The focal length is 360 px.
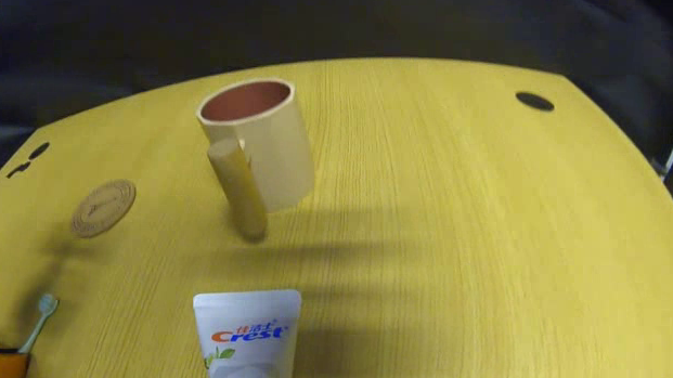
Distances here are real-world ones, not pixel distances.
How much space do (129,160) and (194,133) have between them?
99 millimetres

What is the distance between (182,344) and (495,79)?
0.535m

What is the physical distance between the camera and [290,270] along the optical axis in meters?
0.241

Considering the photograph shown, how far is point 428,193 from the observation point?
288mm

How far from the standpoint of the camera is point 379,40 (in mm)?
505

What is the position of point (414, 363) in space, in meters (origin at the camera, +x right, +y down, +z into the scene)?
(0.052, 0.111, 0.179)

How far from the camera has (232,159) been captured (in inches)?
7.77

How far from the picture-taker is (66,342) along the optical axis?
19.9 centimetres

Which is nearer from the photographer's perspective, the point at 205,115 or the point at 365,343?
the point at 365,343

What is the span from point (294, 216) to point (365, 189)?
2.62 inches

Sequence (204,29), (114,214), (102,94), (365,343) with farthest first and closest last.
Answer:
(102,94), (204,29), (114,214), (365,343)

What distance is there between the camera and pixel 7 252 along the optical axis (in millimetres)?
308

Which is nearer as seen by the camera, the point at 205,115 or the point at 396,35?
the point at 205,115

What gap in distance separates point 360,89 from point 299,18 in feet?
0.526

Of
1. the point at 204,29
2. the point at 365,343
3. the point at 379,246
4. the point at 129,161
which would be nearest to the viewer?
the point at 365,343

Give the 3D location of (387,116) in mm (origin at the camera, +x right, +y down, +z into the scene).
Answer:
(61, -95, 391)

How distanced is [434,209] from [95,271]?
0.308m

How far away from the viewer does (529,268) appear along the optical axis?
0.223 metres

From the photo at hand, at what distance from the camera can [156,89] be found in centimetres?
59.8

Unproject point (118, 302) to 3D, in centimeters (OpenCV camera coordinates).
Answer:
(-17.7, 10.1, 23.0)

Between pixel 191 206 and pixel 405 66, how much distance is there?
0.392 m

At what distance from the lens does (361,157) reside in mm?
335

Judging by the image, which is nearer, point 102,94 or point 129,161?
point 129,161
